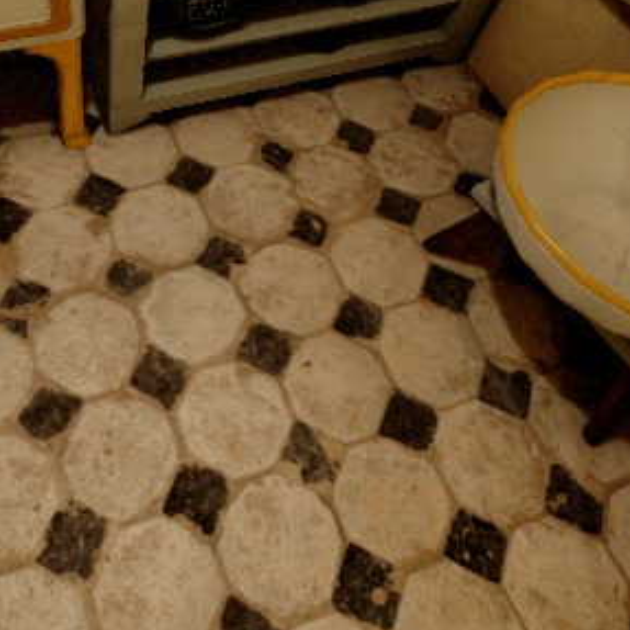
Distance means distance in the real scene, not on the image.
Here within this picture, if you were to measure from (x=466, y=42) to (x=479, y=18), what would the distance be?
0.11 metres

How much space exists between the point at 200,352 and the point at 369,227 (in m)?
0.64

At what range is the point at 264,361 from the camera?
1847mm

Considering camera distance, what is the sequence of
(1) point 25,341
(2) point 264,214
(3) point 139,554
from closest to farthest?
(3) point 139,554
(1) point 25,341
(2) point 264,214

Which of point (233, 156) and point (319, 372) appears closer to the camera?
point (319, 372)

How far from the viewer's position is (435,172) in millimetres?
2255

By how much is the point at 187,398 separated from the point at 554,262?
87cm

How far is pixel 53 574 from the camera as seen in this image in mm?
1528

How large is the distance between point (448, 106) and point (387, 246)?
0.64 metres

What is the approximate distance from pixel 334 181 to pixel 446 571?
1.03 meters

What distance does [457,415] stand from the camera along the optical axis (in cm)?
193

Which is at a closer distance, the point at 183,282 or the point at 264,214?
the point at 183,282

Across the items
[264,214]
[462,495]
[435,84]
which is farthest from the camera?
[435,84]

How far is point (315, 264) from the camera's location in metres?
2.00

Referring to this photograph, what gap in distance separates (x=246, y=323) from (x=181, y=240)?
30cm

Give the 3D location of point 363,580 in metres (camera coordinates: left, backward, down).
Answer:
(-0.08, -1.70, 0.54)

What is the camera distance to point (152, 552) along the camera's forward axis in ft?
5.25

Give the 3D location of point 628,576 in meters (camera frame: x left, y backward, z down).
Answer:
(-0.66, -1.87, 0.54)

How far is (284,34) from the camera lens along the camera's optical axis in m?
1.99

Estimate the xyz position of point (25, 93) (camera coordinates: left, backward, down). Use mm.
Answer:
(900, -1995, -683)

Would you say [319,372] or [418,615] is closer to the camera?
[418,615]

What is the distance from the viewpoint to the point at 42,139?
6.37ft

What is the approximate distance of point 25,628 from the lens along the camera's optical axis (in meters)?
1.48
